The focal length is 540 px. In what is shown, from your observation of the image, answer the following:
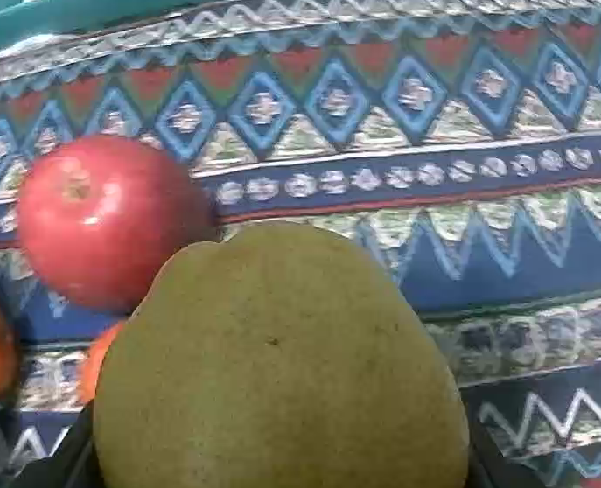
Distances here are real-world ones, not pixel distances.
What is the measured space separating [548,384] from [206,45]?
21.5 cm

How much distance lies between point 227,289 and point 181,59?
0.20 metres

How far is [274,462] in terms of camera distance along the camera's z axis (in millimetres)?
70

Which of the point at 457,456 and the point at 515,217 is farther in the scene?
the point at 515,217

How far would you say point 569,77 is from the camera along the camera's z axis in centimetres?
22.7

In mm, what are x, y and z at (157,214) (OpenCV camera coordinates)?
(-49, -10, 180)

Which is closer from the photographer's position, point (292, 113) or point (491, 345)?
point (491, 345)

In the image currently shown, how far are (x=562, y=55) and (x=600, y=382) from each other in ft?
0.50

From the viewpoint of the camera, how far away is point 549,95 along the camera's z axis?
227mm

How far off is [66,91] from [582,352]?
0.26 metres

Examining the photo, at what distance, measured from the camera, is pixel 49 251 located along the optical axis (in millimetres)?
173

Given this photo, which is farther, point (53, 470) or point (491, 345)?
point (491, 345)

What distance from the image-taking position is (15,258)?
22.9 centimetres

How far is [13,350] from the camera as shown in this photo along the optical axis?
0.19m

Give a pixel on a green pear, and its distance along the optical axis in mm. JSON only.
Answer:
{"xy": [278, 426], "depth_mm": 71}

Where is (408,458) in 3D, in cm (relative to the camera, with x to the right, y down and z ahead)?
(1.6, 3.2, 7.5)

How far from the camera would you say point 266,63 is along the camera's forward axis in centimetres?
24.8

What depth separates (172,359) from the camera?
0.258ft
